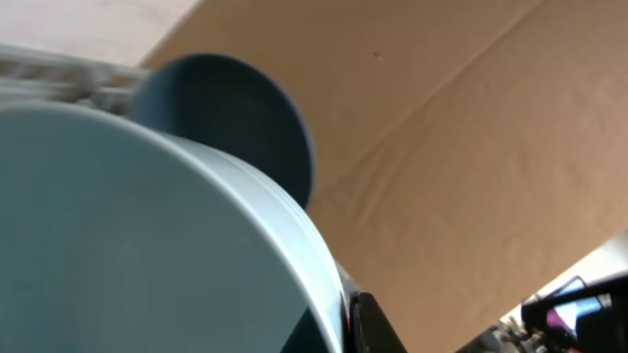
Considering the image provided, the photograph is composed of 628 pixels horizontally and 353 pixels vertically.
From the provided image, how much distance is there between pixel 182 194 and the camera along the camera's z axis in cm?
12.1

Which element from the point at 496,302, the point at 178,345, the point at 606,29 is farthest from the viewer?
the point at 496,302

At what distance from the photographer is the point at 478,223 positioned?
70.3 cm

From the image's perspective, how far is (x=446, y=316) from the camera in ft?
2.436

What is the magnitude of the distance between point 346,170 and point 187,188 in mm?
627

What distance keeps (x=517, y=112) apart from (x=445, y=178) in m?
0.169

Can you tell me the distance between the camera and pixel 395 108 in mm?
700

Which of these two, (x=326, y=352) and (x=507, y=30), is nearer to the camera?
(x=326, y=352)

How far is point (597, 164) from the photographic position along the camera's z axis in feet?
2.106

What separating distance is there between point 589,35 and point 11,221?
77.3 cm

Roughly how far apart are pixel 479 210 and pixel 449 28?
0.327 meters

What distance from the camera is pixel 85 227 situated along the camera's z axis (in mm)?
130

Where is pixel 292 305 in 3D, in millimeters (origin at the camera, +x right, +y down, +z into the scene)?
(-6, 38, 117)

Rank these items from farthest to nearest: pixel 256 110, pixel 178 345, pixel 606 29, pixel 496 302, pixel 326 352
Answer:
pixel 496 302 > pixel 606 29 > pixel 256 110 > pixel 178 345 > pixel 326 352

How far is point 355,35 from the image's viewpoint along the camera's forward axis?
0.690 meters

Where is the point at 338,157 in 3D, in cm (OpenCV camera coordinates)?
(4.8, -3.6, 73.7)

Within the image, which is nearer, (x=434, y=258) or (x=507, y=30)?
(x=507, y=30)

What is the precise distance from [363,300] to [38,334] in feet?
0.356

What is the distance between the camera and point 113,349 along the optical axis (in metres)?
0.135

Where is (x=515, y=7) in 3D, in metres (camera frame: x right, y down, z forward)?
(0.339, -0.283, 0.629)

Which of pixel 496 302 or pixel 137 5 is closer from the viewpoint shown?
pixel 137 5

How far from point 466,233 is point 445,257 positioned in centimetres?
6.0

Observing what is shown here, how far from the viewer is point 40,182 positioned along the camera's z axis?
0.116 metres
